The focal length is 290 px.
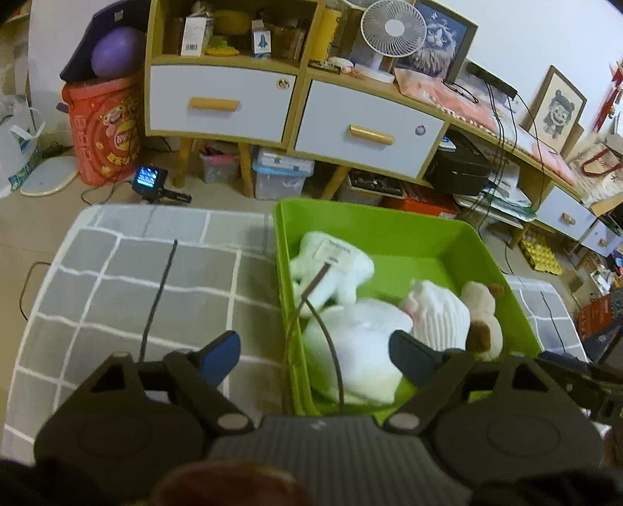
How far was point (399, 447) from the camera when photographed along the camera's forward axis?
0.051 meters

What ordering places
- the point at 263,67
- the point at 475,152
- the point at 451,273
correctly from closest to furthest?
1. the point at 451,273
2. the point at 263,67
3. the point at 475,152

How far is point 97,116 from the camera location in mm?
565

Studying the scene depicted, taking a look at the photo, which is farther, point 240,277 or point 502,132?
point 502,132

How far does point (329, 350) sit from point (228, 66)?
657mm

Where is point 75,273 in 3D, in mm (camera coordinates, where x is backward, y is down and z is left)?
(-215, 5, 244)

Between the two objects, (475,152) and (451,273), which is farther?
(475,152)

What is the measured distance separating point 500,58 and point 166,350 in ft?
4.086

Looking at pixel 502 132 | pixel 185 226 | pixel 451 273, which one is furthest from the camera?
pixel 502 132

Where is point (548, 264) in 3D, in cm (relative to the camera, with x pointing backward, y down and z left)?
(-110.1, -1.6, -113.6)

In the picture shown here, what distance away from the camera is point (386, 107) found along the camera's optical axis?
63.3 cm

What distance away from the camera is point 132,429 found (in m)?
0.049

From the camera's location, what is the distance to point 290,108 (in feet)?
2.058

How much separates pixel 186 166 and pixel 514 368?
898 mm

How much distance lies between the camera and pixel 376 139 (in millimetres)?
685

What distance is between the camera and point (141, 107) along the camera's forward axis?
27.19 inches

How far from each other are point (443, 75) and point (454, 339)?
38.24 inches

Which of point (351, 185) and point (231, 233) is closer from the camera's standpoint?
point (231, 233)

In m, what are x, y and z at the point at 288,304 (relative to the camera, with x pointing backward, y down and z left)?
(-0.198, 0.025, 0.021)

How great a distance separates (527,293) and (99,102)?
110.3 cm

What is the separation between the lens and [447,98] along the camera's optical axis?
65.9 centimetres

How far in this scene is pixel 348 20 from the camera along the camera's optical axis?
60.5cm

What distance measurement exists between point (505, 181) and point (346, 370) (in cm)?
100.4
